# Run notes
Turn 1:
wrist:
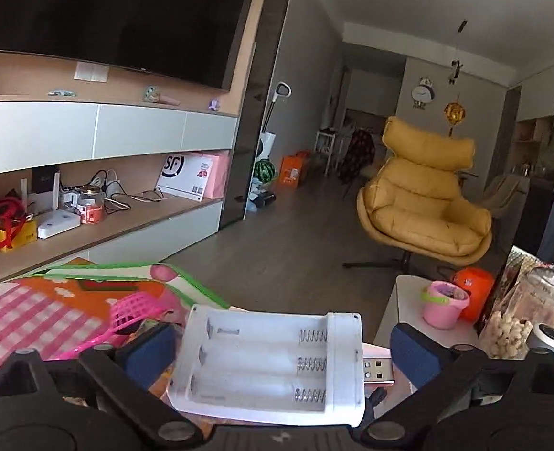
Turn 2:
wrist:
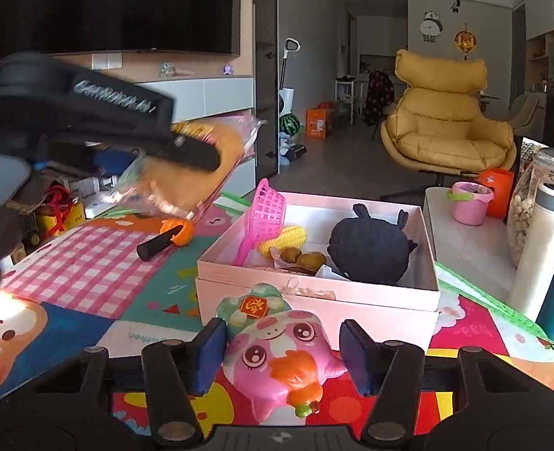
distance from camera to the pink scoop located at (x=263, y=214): 0.38 m.
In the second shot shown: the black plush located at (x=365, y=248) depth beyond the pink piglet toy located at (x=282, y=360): 0.23 m.
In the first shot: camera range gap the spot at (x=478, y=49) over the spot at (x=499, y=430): 4.06 m.
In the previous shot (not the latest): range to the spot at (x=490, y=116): 4.55 m.
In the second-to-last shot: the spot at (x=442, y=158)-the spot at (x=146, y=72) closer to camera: The spot at (x=146, y=72).
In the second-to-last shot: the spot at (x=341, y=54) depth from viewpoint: 5.39 m.
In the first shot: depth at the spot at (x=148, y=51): 1.32 m.
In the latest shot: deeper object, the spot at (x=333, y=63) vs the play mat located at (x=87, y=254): The spot at (x=333, y=63).
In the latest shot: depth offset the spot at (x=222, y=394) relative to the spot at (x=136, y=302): -0.11 m.
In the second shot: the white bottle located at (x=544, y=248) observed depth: 0.42 m.
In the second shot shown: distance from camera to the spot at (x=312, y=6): 3.81 m.
